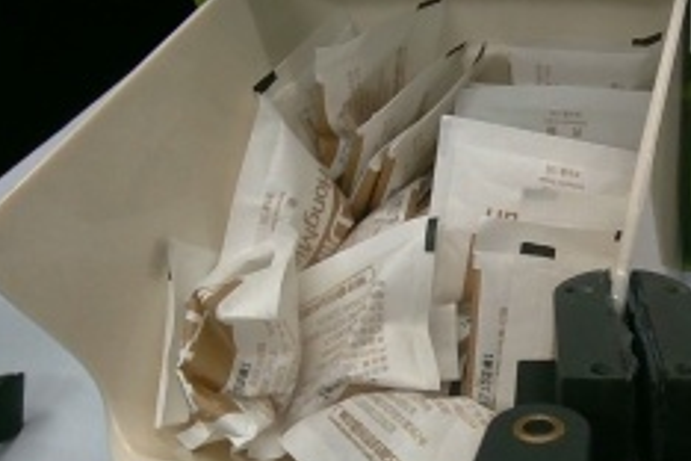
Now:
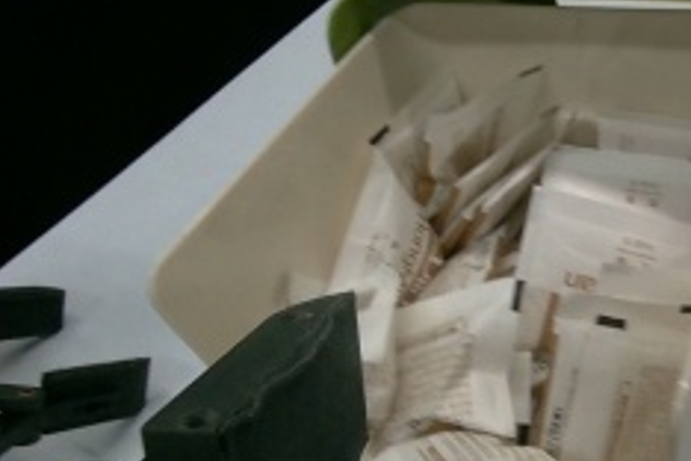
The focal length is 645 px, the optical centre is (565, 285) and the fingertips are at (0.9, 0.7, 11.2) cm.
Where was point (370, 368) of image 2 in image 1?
[265, 329]
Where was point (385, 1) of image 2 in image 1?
out of view
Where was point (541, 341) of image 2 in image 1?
[465, 290]
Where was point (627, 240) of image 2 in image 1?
[550, 169]
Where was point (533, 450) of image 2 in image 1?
[461, 401]
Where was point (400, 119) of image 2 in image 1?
[286, 66]
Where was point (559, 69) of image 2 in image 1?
out of view
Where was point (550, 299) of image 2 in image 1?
[470, 241]
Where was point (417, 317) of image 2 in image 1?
[322, 275]
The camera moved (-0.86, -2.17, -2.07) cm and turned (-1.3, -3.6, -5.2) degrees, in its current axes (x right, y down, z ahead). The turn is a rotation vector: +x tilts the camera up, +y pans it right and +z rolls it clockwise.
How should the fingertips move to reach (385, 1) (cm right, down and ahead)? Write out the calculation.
Match in image 1: out of view, so can't triangulate
Depth ≈ 20.9 cm
Right of the camera = (x - centre x) * depth / focal length = (385 - 565) * 20.9 / 645 = -5.8 cm
Down from the camera = (y - centre y) * depth / focal length = (1 - 285) * 20.9 / 645 = -9.2 cm
From the fingertips = (right, down, depth) - fingertips = (-5.8, -9.2, 20.9) - (0.9, 0.7, 11.2) = (-6.7, -9.9, 9.7) cm
Between the fingers? no
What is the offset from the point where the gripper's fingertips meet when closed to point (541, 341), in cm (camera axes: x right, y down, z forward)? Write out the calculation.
Match in image 1: (465, 290)
Lens distortion: small
Without the rotation = (465, 290) rotated by (1.3, 3.6, 5.2) degrees = (507, 268)
Shift in y = 268 - 341 = -73 px
Pixels from centre = 268 - 285 = -17 px
Depth = (focal length * move down - pixels from centre * move ahead) / shift = (645 * (-2.17) - (-17) * (-2.07)) / (-73) = (-1399.65 - 35.19) / (-73) = -1434.84 / (-73) = 19.7 cm
Right of the camera = (x - centre x) * depth / focal length = (541 - 565) * 19.7 / 645 = -0.7 cm
Down from the camera = (y - centre y) * depth / focal length = (341 - 285) * 19.7 / 645 = 1.7 cm
From the fingertips = (right, down, depth) - fingertips = (-0.7, 1.7, 19.7) - (0.9, 0.7, 11.2) = (-1.6, 1.0, 8.5) cm
Between the fingers? no
